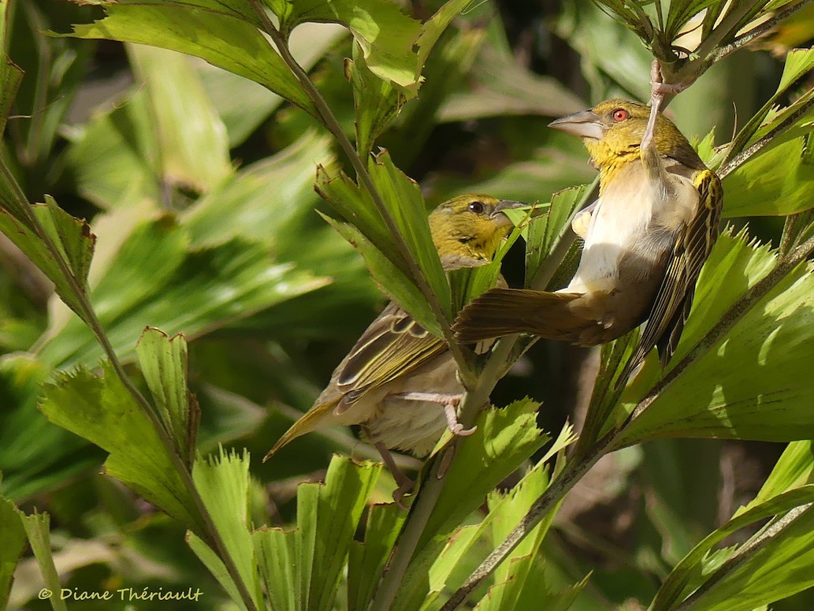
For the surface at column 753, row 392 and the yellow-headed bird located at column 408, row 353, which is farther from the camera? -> yellow-headed bird located at column 408, row 353
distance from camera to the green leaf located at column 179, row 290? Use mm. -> 670
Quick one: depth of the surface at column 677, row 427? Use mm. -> 428
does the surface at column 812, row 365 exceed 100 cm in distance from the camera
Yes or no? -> no
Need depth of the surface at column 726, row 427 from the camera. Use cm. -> 42.7
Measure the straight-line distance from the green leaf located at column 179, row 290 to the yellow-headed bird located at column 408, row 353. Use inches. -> 4.3
